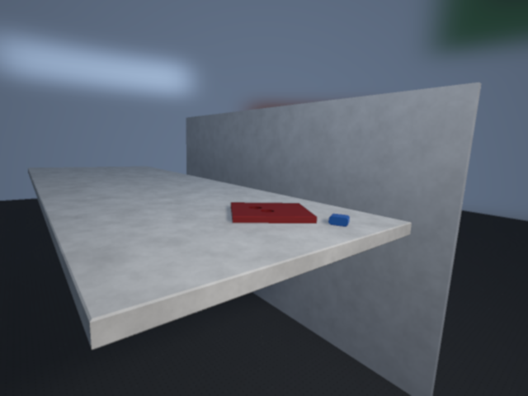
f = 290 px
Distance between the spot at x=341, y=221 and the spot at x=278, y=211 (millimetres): 136
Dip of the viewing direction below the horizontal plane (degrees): 10
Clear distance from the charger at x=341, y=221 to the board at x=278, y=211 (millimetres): 23
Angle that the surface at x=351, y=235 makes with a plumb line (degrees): 89
